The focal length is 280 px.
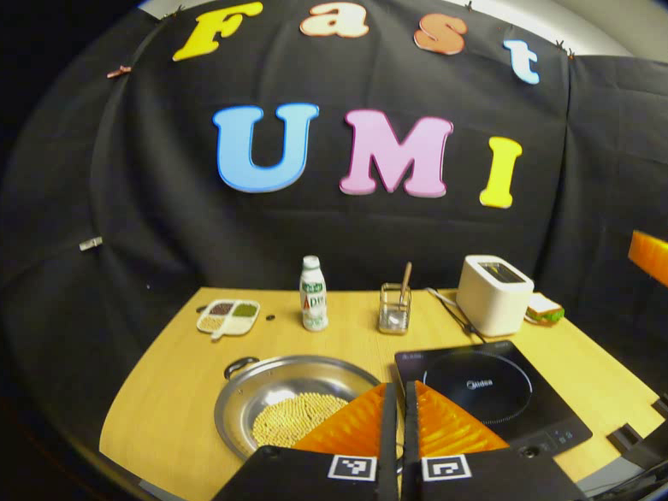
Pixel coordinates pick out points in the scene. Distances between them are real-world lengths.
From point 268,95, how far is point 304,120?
16.4 centimetres

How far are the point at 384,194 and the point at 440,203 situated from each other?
0.197 m

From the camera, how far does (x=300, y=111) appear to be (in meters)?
0.757

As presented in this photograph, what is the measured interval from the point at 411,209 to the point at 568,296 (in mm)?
746

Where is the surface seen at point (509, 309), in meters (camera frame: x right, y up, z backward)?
(0.394, -0.155, -0.518)

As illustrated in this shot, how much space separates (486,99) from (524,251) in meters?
0.718

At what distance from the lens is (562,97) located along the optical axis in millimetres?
684

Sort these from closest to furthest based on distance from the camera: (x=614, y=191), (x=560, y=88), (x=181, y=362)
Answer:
(x=181, y=362) → (x=614, y=191) → (x=560, y=88)

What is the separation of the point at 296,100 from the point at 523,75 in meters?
0.883

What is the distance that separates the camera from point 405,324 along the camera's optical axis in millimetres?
619

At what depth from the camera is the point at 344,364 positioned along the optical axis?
0.438 m

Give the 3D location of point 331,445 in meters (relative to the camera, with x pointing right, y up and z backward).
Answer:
(-0.007, -0.084, -0.081)

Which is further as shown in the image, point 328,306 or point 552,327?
point 328,306

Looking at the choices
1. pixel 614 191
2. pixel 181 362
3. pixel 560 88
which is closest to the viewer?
pixel 181 362

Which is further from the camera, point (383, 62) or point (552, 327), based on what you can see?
point (383, 62)

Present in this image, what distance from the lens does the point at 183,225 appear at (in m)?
0.836

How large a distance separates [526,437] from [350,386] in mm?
303

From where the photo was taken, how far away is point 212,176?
0.802 m

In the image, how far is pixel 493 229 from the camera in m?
0.897

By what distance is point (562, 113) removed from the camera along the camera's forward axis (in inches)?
28.08

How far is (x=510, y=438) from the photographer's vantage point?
0.236 meters

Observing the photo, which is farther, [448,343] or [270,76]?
[270,76]

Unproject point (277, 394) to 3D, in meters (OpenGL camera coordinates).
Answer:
(-0.113, -0.277, -0.410)
